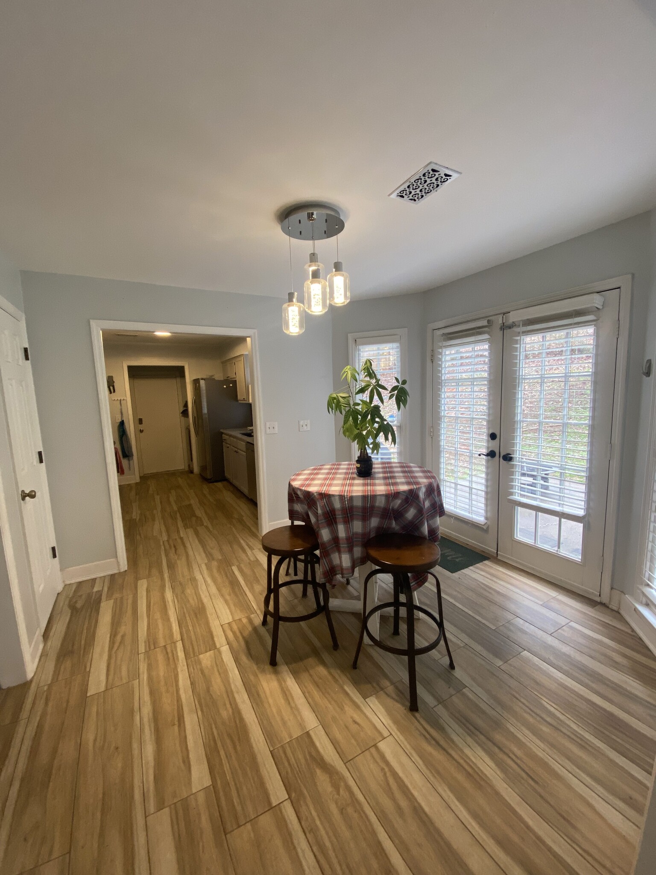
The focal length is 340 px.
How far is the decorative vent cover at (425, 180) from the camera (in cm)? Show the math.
Edge pixels: (389, 196), (460, 172)
True size ≈ 34.7 cm
Size in the image = √((460 − 389)² + (196 − 172)²) = 75 px
Distance from the camera = focal length × true size / size in the image = 340 × 34.7 / 75 = 157.3 cm
